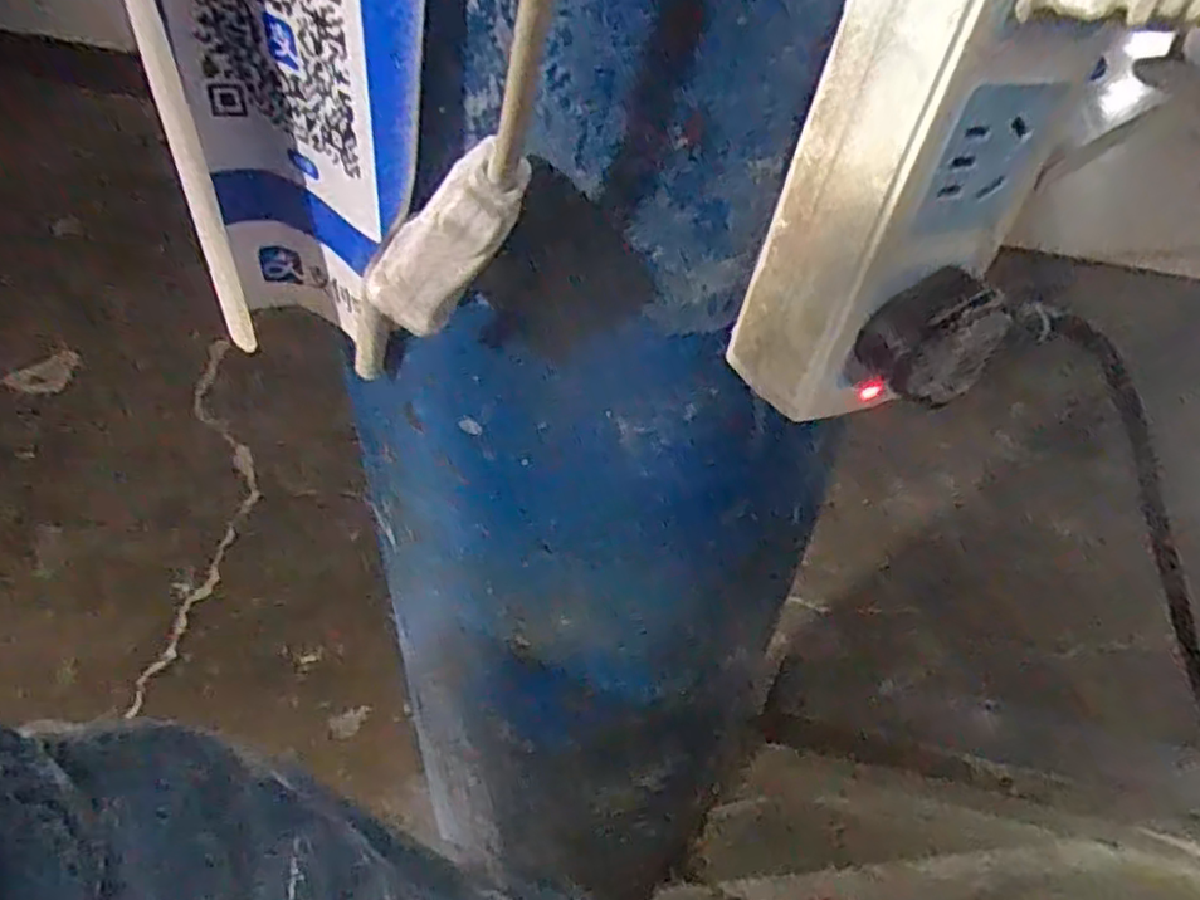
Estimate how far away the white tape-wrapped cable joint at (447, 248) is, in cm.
19.6
